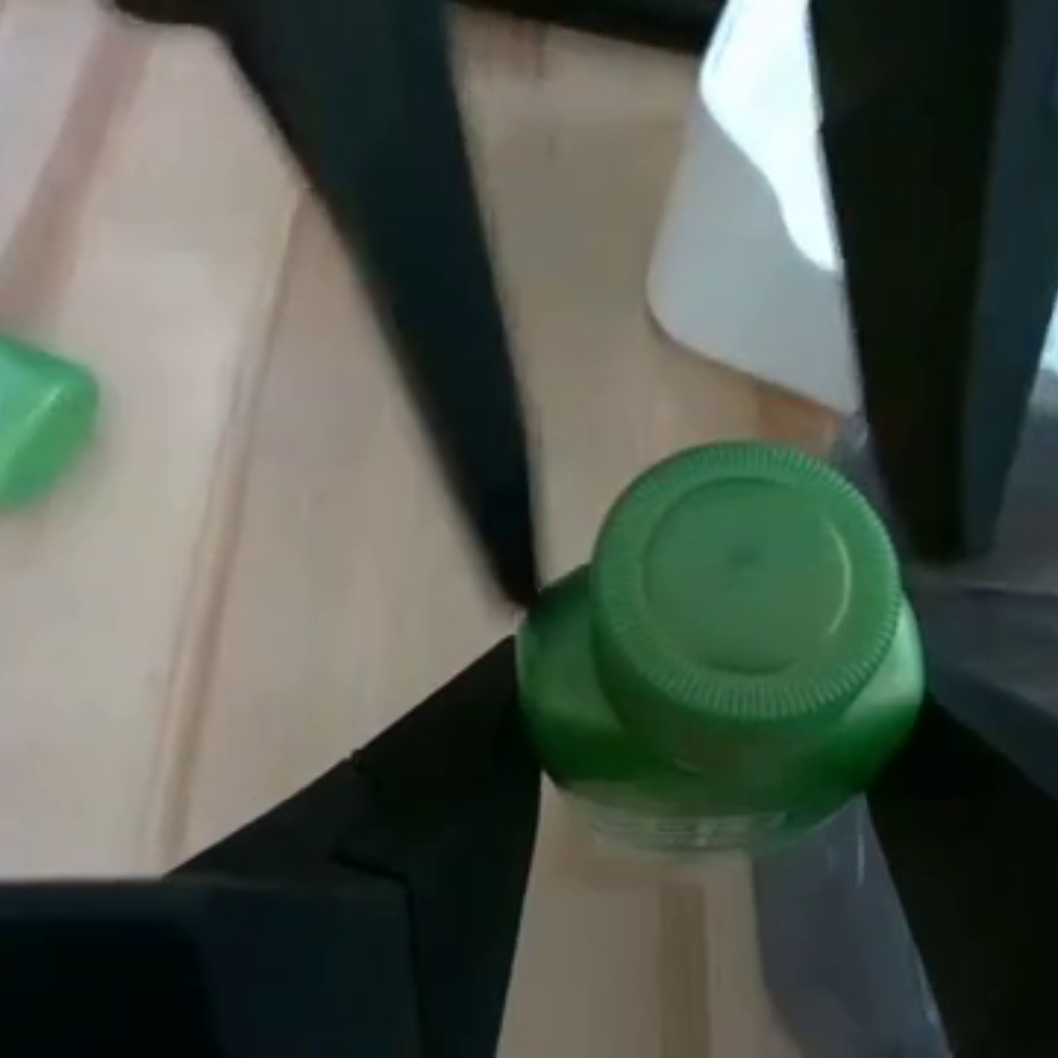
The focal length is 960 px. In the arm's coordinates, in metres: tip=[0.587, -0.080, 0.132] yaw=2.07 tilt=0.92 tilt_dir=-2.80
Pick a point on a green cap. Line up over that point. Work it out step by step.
Green cap: pixel (715, 633)
Where the gripper would land: (720, 686)
Error right in the image ~ -0.011 m
Error up in the image ~ -0.009 m, after correcting for the viewing angle (in raw pixels, the point is above the landing spot)
Image right, in the arm's axes = (cos(yaw), sin(yaw)) = (cos(2.07), sin(2.07)) = (-0.479, 0.878)
Image up, in the arm's axes = (-sin(yaw), cos(yaw)) = (-0.878, -0.479)
Move = error right * image right + error up * image up = -0.011 * (-0.479, 0.878) + (-0.009) * (-0.878, -0.479) = (0.013, -0.005) m
Goal = tip + move = (0.587, -0.080) + (0.013, -0.005) = (0.600, -0.085) m
Length of the move = sqrt(0.013**2 + (-0.005)**2) = 0.014 m
Lined up before moving (within 0.02 m)? 0.014 < 0.02, so yes
